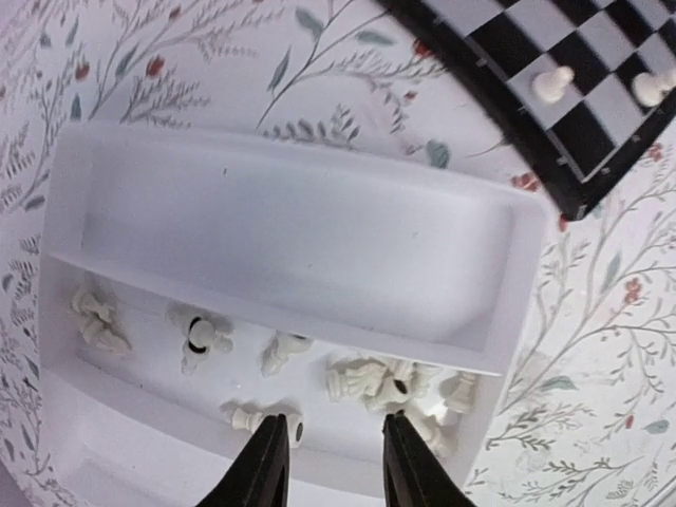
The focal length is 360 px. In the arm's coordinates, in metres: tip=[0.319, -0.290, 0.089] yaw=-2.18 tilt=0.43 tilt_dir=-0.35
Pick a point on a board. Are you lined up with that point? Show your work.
Board: pixel (583, 142)
Going straight down, the gripper lands at: (356, 342)
Offset right in the image ≈ 0.118 m
Offset up in the image ≈ 0.104 m
Image right, in the arm's axes = (cos(yaw), sin(yaw)) = (cos(-2.18), sin(-2.18)) = (-0.572, -0.820)
Image up, in the arm's axes = (-sin(yaw), cos(yaw)) = (0.820, -0.572)
Move = offset right × image right + offset up × image up = 0.118 × (-0.572, -0.820) + 0.104 × (0.820, -0.572) = (0.018, -0.156) m
Goal = tip + move = (0.319, -0.290) + (0.018, -0.156) = (0.337, -0.446) m
Distance to move = √(0.018² + (-0.156)²) = 0.157 m
Lined up (within 0.02 m)? 0.157 ≥ 0.02, so no
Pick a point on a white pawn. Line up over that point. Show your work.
White pawn: pixel (550, 85)
Going straight down, the gripper lands at: (356, 342)
Offset right in the image ≈ 0.102 m
Offset up in the image ≈ 0.133 m
Image right, in the arm's axes = (cos(yaw), sin(yaw)) = (cos(-2.18), sin(-2.18)) = (-0.572, -0.820)
Image up, in the arm's axes = (-sin(yaw), cos(yaw)) = (0.820, -0.572)
Move = offset right × image right + offset up × image up = 0.102 × (-0.572, -0.820) + 0.133 × (0.820, -0.572) = (0.051, -0.160) m
Goal = tip + move = (0.319, -0.290) + (0.051, -0.160) = (0.370, -0.450) m
Distance to move = √(0.051² + (-0.160)²) = 0.168 m
Lined up already (within 0.02 m)? 0.168 ≥ 0.02, so no
